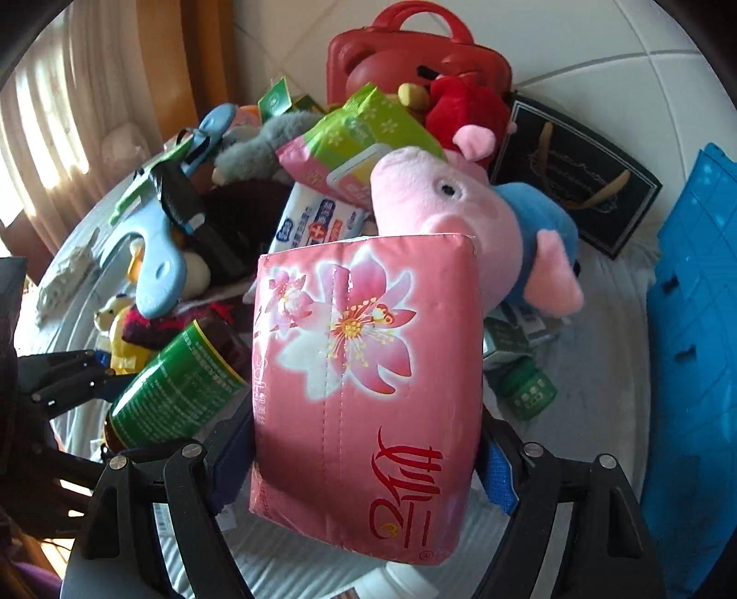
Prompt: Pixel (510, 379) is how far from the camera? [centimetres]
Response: approx. 20.8 centimetres

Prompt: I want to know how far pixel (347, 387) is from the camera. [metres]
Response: approx. 0.087 metres

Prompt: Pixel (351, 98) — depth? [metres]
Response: approx. 0.174 metres

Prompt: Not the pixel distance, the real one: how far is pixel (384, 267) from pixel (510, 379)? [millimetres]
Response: approx. 179 millimetres

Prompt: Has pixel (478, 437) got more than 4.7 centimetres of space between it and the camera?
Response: yes

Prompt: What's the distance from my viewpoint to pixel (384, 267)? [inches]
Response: approx. 3.6 inches

